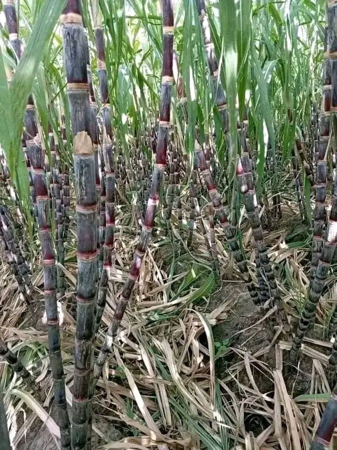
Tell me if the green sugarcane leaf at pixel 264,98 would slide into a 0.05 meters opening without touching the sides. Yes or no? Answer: Yes
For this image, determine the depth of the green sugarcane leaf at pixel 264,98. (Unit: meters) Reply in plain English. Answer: It's roughly 2.04 meters from the lens.
